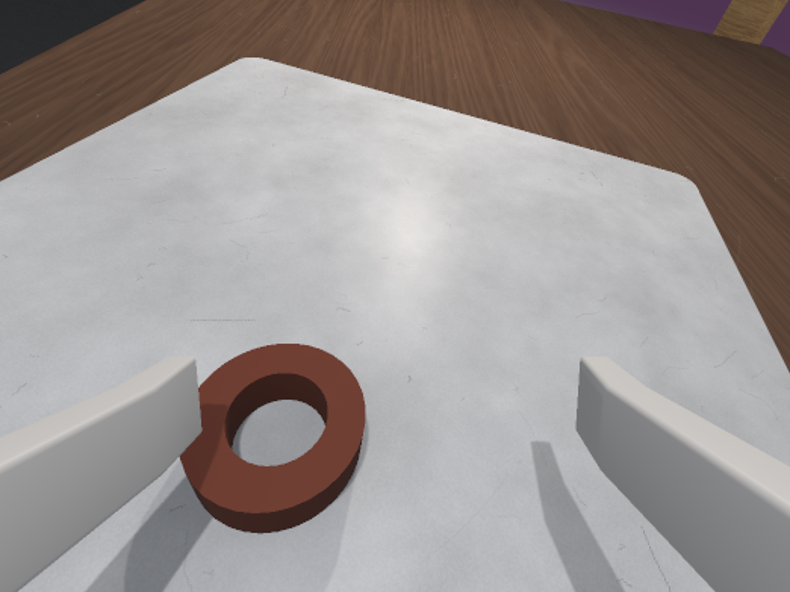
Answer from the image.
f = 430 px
Left or right: where is the roll of tape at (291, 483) relative to the jaws? left
vertical offset, wrist-cam image, gripper line to the roll of tape
Report lengths in inches. Number only. Count up as positive. -1.2
Is the gripper's aim off the surface at (528, 336) by no more than 1.1 inches? Write 1 for yes and 0 for no. 0
Check whether the end effector's approach axis comes within 2 inches of the surface at (603, 501). Write 1 for yes and 0 for no. 0
If we only count the gripper's forward direction, how far is the surface at (528, 336) from the fingertips? Report lengths in inches. Number only. 3.6
